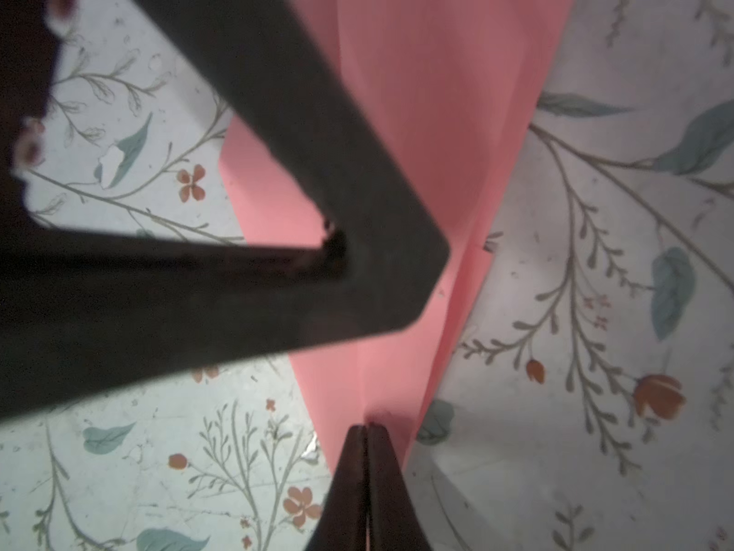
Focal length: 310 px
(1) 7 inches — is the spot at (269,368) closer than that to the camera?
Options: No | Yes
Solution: Yes
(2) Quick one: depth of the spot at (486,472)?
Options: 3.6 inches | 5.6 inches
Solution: 3.6 inches
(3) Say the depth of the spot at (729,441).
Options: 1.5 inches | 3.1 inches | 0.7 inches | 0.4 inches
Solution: 3.1 inches
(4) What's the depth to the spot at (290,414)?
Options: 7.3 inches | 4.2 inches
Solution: 4.2 inches
